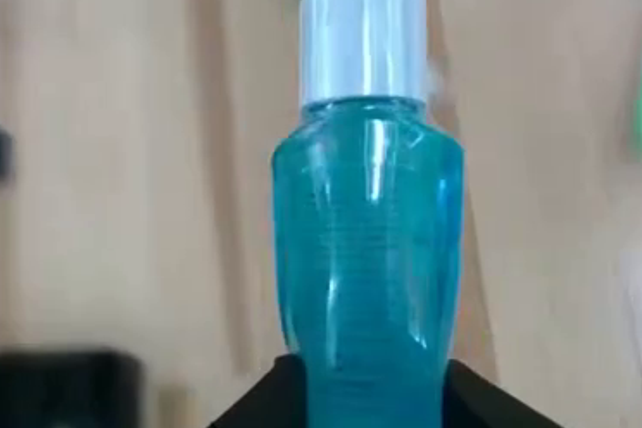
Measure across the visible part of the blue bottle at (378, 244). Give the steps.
Real span ≈ 3.3 cm
Opposite edges: (273, 244), (459, 244)
Span in the image = 459 - 273 = 186 px
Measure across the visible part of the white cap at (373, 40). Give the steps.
Real span ≈ 2.2 cm
Opposite edges: (301, 40), (425, 40)
Span in the image = 425 - 301 = 124 px
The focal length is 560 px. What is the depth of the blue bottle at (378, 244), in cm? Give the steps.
Depth = focal length × real span / span in the image = 560 × 3.3 / 186 = 9.9 cm
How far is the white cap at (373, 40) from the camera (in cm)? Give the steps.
Depth = focal length × real span / span in the image = 560 × 2.2 / 124 = 9.9 cm
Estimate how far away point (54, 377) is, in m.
0.228
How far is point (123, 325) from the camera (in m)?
0.241
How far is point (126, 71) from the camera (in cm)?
26.0
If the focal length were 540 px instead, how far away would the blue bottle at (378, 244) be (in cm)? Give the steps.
Depth = focal length × real span / span in the image = 540 × 3.3 / 186 = 9.6 cm
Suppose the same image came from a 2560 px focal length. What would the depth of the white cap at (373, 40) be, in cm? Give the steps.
Depth = focal length × real span / span in the image = 2560 × 2.2 / 124 = 45.4 cm
